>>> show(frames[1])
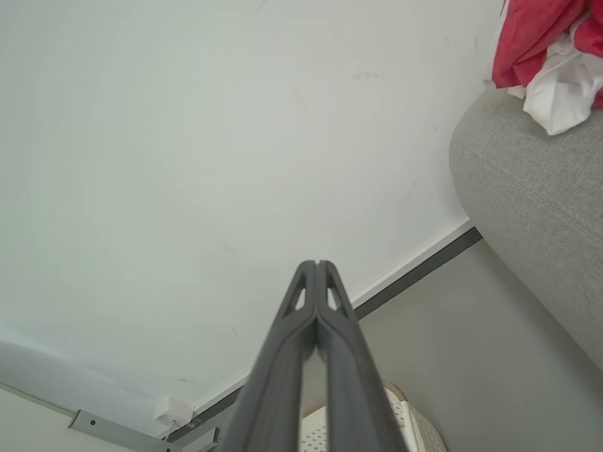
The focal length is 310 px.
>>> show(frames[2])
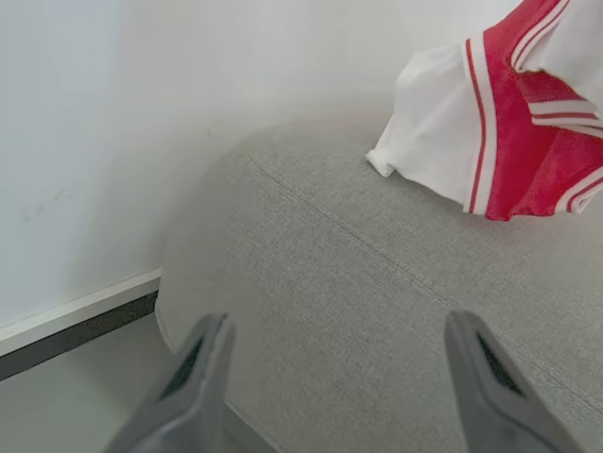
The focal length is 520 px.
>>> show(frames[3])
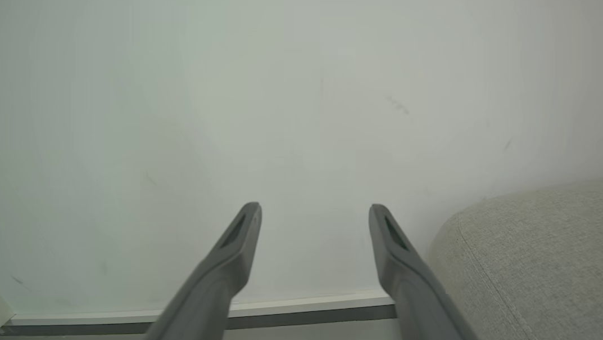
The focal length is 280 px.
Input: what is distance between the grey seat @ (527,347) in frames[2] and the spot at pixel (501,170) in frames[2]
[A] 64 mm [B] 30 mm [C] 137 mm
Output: C
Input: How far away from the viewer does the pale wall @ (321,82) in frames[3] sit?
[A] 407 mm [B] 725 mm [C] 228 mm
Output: A
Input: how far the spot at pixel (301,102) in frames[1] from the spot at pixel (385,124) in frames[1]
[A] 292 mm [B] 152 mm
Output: B
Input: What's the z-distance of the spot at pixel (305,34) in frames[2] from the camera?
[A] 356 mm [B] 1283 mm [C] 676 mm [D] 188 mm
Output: C
